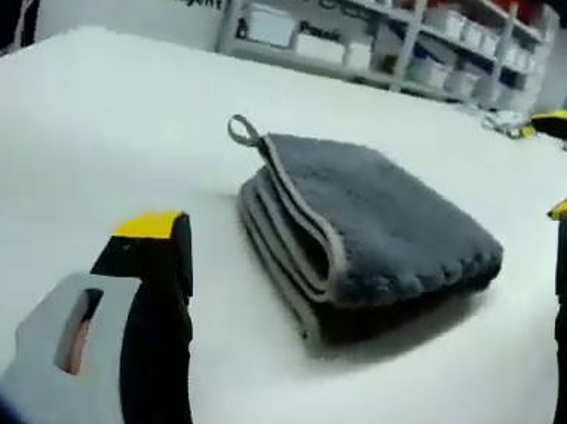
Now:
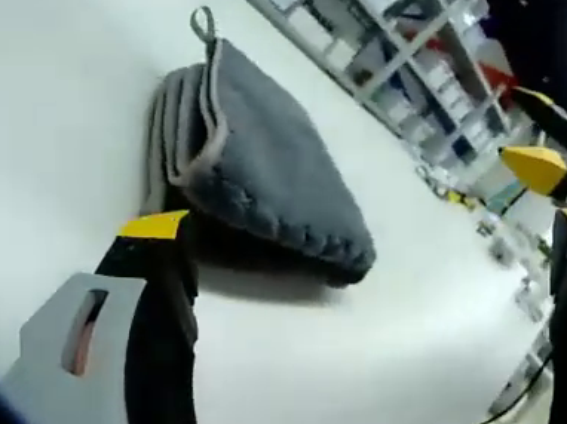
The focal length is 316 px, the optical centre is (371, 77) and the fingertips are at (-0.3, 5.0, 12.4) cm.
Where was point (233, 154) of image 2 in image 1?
[357, 252]
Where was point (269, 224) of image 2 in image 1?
[413, 285]
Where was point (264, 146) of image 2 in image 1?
[373, 219]
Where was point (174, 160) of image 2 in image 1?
[305, 279]
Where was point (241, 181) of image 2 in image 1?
[375, 269]
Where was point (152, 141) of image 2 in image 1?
[267, 265]
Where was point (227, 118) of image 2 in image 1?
[327, 218]
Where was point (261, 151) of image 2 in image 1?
[374, 227]
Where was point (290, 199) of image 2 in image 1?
[417, 252]
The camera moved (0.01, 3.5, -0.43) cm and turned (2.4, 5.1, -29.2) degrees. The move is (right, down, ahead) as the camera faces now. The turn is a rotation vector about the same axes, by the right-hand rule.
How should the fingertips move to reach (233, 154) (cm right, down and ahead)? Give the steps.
In image 1: (357, 252)
Lens distortion: too large to triangulate
Depth by eye: about 13.8 cm
Right of the camera: about -6.6 cm
Down from the camera: about 3.7 cm
From the fingertips = (right, down, depth) - fingertips = (-6.6, 3.7, 13.8) - (-0.3, 5.0, 12.4) = (-6.3, -1.3, 1.4) cm
Would closing now pinch that exact spot? no
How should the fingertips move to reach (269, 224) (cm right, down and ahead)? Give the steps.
In image 1: (413, 285)
Lens distortion: too large to triangulate
Depth by eye: about 13.8 cm
Right of the camera: about -5.0 cm
Down from the camera: about 7.3 cm
From the fingertips = (right, down, depth) - fingertips = (-5.0, 7.3, 13.8) - (-0.3, 5.0, 12.4) = (-4.7, 2.3, 1.4) cm
Would closing now pinch that exact spot? no
